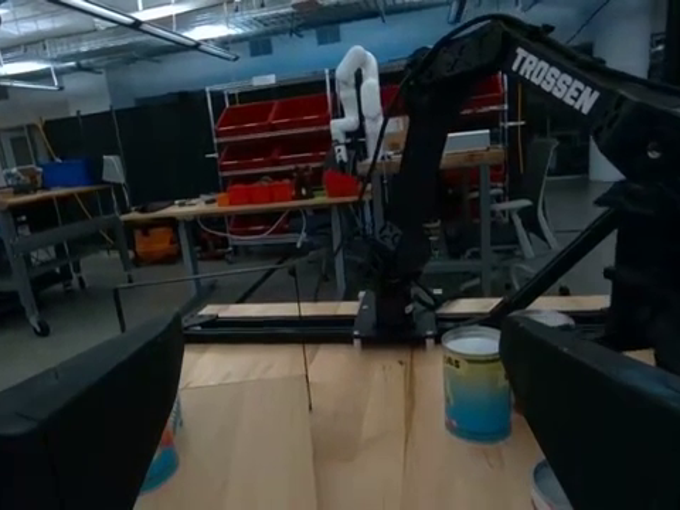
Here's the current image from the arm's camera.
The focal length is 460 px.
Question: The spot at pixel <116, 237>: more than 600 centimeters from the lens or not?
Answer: No

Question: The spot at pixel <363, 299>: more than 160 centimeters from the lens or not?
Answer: No

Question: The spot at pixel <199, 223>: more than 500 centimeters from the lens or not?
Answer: No

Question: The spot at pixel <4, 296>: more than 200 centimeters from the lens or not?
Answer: Yes

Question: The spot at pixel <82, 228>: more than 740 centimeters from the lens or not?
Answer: No

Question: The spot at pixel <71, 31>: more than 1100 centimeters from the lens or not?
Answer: No

